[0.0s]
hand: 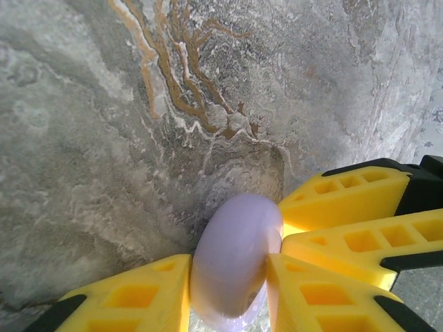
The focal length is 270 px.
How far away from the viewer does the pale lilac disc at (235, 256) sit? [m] Roughly 0.080 metres
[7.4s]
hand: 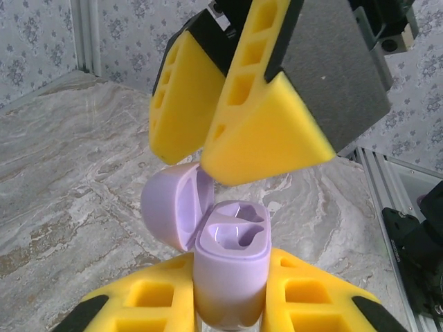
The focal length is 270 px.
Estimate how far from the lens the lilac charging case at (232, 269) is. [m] Roughly 0.060 metres
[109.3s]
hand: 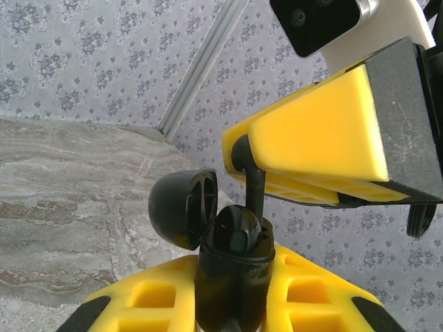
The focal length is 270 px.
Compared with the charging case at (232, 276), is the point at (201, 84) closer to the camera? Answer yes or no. No
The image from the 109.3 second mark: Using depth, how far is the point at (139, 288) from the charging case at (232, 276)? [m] Roughly 0.022 metres
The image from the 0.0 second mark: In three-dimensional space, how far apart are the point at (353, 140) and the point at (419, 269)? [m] Roughly 0.157 metres
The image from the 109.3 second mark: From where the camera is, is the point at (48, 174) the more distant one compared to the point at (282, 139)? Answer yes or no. Yes
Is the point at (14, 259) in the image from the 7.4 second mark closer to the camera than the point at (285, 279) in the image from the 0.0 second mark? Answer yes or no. No
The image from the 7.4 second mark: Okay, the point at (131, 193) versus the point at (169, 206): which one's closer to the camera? The point at (169, 206)
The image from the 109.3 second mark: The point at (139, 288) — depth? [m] Roughly 0.065 metres
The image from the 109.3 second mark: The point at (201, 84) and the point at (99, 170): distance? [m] Roughly 0.424 metres
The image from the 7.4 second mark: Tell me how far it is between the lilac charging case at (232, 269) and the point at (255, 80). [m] Roughly 0.045 metres
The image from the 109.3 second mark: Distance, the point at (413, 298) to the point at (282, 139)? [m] Roughly 0.684 metres
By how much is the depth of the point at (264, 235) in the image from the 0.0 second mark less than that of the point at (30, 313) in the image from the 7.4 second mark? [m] 0.181 metres
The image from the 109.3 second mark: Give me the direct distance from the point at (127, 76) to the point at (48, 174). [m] Roughly 0.319 metres
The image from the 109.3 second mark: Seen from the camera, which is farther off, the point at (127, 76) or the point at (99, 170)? The point at (127, 76)
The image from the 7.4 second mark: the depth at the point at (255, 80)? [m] Roughly 0.066 metres
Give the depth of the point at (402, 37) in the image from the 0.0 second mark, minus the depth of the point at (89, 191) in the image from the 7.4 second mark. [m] -0.150 metres
